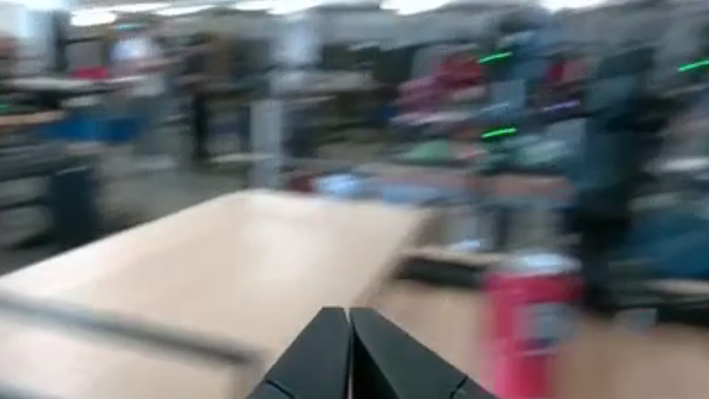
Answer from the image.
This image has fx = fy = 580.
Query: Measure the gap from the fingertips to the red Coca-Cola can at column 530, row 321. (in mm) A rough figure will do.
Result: 380
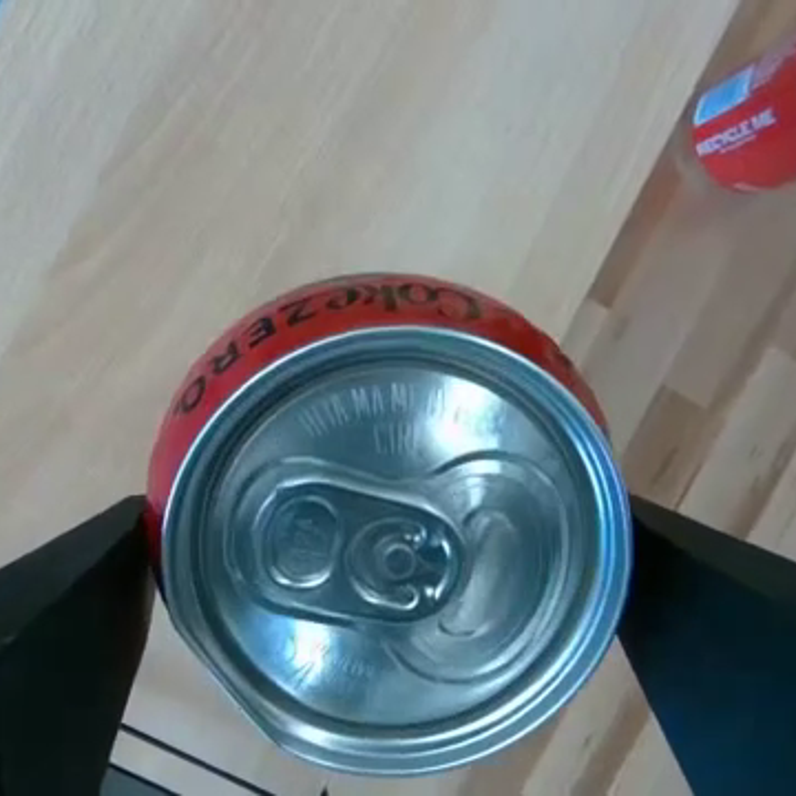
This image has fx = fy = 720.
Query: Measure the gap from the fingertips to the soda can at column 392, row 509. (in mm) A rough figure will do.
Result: 30
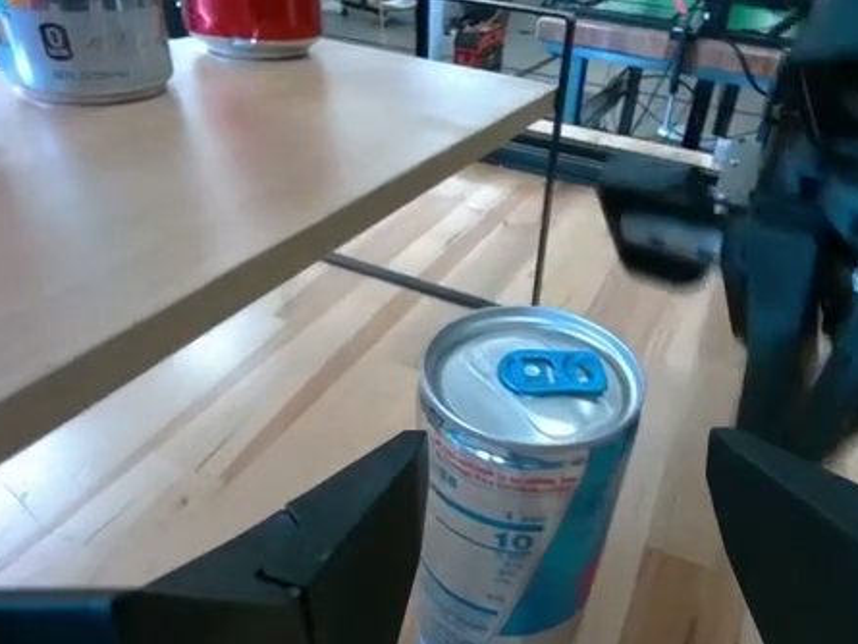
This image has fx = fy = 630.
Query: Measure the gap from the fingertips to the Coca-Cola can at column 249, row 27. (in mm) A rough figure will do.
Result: 287
